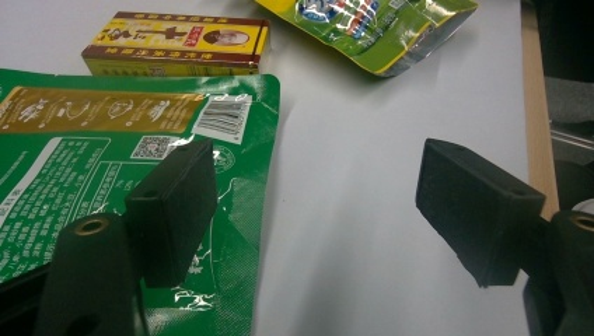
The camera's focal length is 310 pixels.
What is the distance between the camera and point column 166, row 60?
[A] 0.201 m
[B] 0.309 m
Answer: [A]
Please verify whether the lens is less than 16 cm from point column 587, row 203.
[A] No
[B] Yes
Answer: [A]
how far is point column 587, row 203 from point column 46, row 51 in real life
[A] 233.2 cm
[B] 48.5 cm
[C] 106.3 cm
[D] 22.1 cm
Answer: [B]
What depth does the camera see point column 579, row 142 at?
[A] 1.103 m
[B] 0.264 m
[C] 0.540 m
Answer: [A]
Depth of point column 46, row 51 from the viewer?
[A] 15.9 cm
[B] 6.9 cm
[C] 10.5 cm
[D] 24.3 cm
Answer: [D]
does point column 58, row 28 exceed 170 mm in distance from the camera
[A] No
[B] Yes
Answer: [B]
